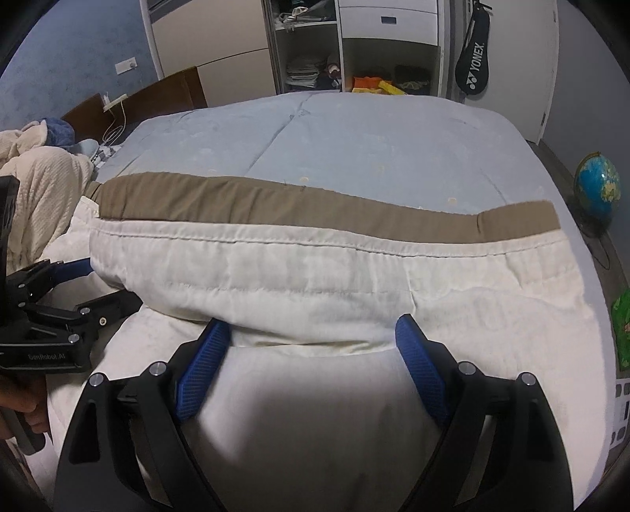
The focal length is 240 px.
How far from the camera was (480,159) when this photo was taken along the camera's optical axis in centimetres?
34.2

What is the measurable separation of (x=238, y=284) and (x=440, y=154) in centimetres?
40.6

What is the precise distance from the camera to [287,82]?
4.062 ft

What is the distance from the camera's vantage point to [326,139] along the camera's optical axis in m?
0.427

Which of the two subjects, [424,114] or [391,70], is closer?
[424,114]

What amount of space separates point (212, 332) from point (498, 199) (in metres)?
0.383

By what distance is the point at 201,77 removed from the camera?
1088 millimetres

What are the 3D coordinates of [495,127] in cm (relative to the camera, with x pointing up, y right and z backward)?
(33.5, 46.9, -42.9)

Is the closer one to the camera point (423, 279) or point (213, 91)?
point (423, 279)

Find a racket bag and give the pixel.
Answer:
(472, 67)

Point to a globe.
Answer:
(596,184)

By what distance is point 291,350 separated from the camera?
0.358 feet

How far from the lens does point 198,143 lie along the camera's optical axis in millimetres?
515

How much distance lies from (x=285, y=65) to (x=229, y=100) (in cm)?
42.0

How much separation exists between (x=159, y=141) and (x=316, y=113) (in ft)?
1.753

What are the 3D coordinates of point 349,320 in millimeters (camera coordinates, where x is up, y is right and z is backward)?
(-29, 16, -107)

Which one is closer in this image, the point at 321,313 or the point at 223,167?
the point at 321,313

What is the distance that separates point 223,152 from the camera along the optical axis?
0.456 m

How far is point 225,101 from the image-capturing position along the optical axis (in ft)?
3.961

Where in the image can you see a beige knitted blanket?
[43,184]
